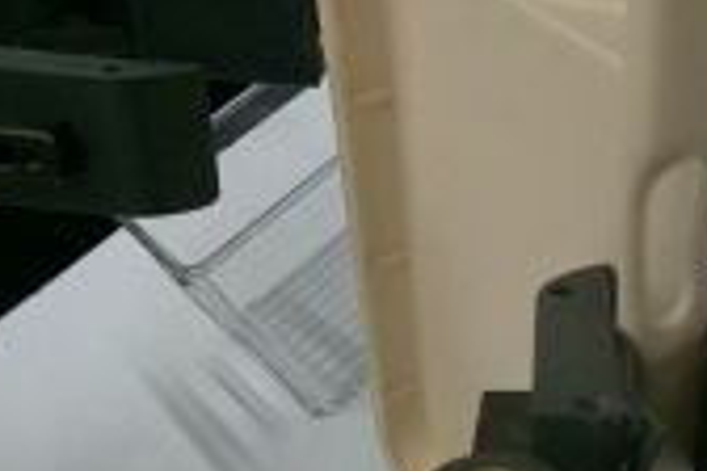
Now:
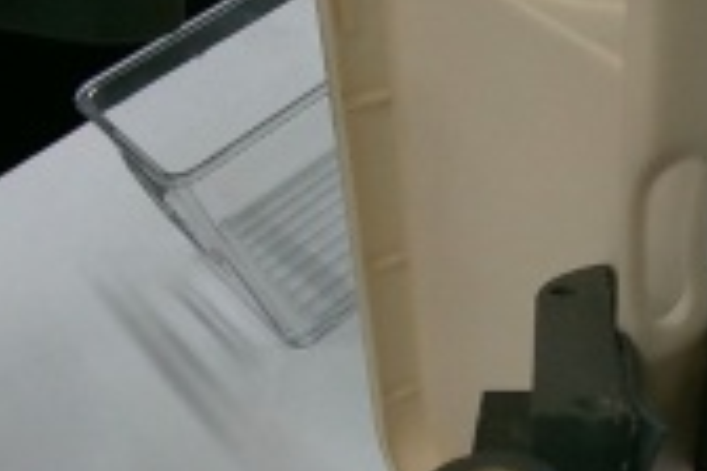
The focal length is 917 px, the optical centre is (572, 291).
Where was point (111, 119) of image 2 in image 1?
[140, 224]
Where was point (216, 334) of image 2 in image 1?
[250, 411]
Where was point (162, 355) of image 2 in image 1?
[201, 436]
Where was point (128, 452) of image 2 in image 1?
out of view
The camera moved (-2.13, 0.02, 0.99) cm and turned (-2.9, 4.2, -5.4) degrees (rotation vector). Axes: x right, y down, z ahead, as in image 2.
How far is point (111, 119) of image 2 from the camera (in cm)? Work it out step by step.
In image 1: (140, 224)
Lens distortion: small
Without the rotation = (140, 224) rotated by (2.9, -4.2, 5.4) degrees = (63, 128)
Parallax in x = 63 - 111 = -48 px
Pixels from centre = 63 - 572 = -509 px
Depth = (focal length * move right - pixels from centre * move ahead) / parallax = (917 * (-2.13) - (-509) * 0.99) / (-48) = (-1953.21 - (-503.91)) / (-48) = -1449.3 / (-48) = 30.2 cm
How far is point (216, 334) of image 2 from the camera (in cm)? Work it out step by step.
In image 1: (250, 411)
Lens distortion: small
Without the rotation = (250, 411) rotated by (2.9, -4.2, 5.4) degrees = (166, 332)
Parallax in x = 166 - 216 = -50 px
Pixels from centre = 166 - 572 = -406 px
Depth = (focal length * move right - pixels from centre * move ahead) / parallax = (917 * (-2.13) - (-406) * 0.99) / (-50) = (-1953.21 - (-401.94)) / (-50) = -1551.27 / (-50) = 31.0 cm
